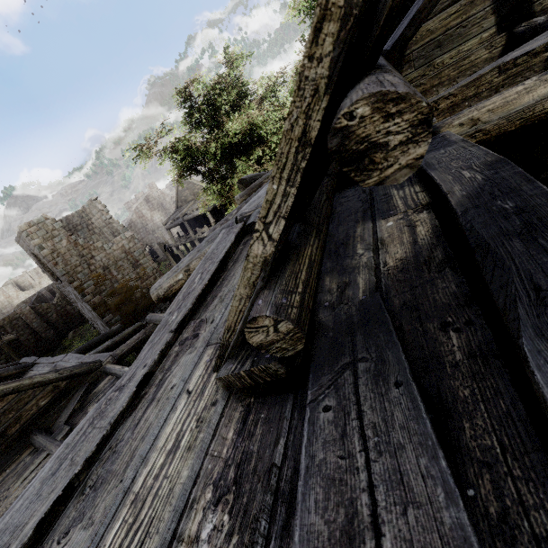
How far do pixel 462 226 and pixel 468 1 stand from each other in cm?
690

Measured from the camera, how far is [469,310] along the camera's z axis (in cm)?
121

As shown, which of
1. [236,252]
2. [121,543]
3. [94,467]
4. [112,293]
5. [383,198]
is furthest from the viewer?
[112,293]

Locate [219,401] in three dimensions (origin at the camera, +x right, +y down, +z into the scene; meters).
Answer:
(-0.29, 0.68, 1.54)

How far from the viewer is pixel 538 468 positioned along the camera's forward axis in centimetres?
75

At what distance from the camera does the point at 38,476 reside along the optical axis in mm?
1712

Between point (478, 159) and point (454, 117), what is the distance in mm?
1311

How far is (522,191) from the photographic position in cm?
145

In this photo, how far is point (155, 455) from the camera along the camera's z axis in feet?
4.79

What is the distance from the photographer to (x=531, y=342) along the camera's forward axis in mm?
851

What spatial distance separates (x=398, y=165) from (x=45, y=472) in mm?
2408

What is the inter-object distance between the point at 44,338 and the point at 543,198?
152 ft

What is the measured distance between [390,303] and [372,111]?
3.47 ft

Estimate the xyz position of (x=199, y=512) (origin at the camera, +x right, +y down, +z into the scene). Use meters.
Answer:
(-0.28, 0.91, 1.11)

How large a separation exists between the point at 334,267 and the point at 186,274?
3462mm

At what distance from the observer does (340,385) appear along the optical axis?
3.58 feet

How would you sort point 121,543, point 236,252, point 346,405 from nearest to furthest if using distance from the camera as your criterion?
point 346,405
point 121,543
point 236,252

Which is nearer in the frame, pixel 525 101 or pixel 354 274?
pixel 354 274

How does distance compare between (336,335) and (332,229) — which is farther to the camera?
(332,229)

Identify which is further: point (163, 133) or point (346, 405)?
point (163, 133)

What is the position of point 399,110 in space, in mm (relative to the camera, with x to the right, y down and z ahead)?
(272, -354, 617)

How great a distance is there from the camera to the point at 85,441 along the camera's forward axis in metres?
1.78

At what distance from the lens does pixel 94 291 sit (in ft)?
71.5
